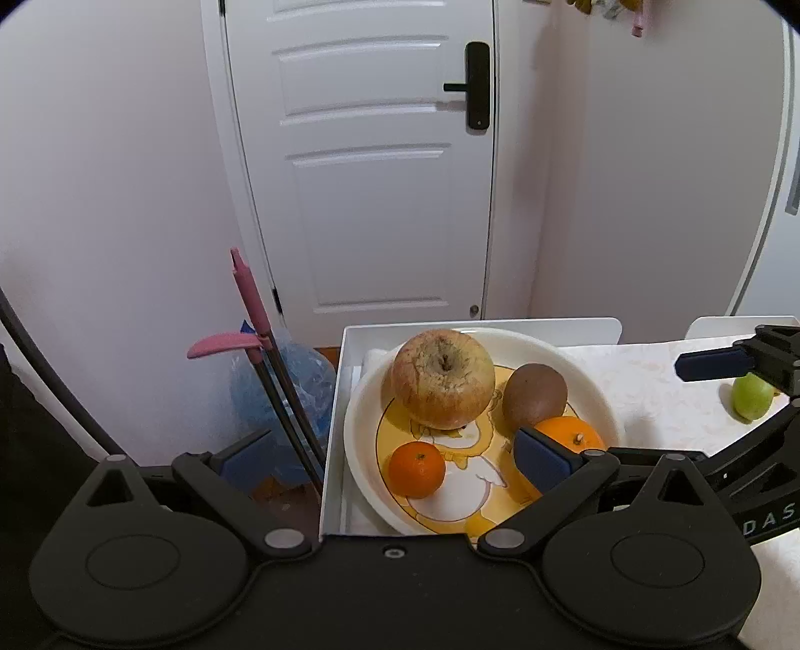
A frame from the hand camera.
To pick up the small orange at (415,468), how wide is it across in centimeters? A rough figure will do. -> 4 cm
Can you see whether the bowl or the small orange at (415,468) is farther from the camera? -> I'd go with the bowl.
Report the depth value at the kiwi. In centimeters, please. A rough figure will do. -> That's 25 cm.
